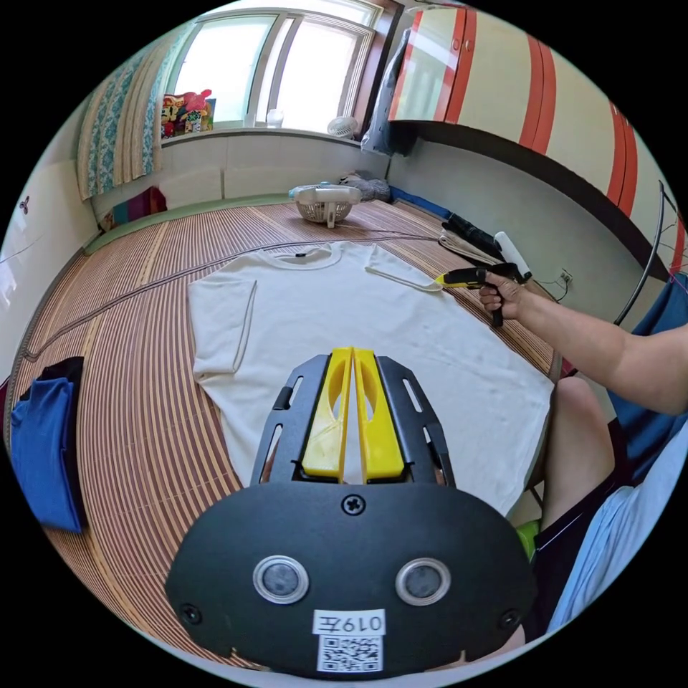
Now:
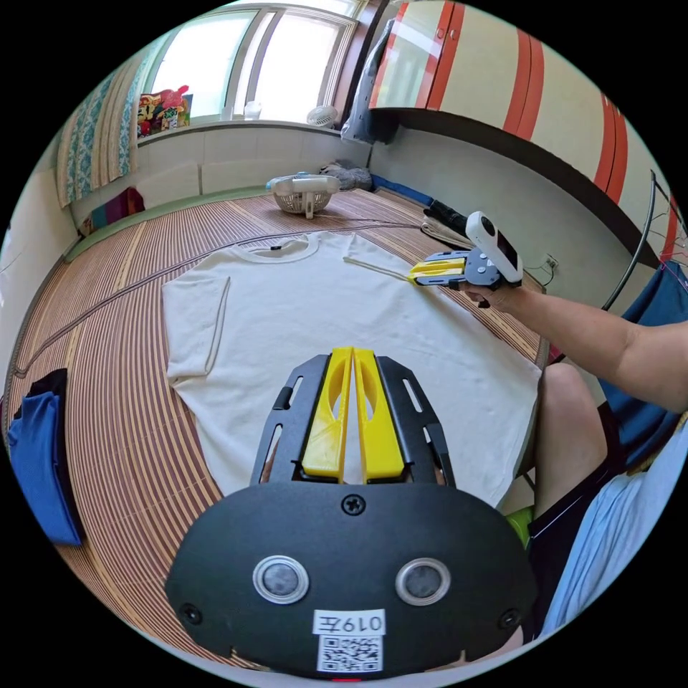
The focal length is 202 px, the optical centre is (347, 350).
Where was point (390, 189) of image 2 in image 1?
[409, 201]
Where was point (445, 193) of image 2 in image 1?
[462, 207]
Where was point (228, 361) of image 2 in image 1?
[255, 360]
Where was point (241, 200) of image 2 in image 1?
[263, 206]
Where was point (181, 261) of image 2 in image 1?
[206, 262]
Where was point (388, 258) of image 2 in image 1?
[407, 269]
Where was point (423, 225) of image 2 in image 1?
[441, 238]
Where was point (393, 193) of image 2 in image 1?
[411, 206]
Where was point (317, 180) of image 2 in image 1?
[339, 191]
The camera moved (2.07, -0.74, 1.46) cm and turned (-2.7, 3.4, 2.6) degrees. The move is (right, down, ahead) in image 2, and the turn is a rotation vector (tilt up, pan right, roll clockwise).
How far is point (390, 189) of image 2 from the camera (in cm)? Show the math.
Match in image 1: (409, 201)
Lens distortion: too large to triangulate
Depth by eye ≈ 158.8 cm
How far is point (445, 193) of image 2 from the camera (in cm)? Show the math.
Match in image 1: (462, 207)
Lens distortion: too large to triangulate
Depth by eye ≈ 145.6 cm
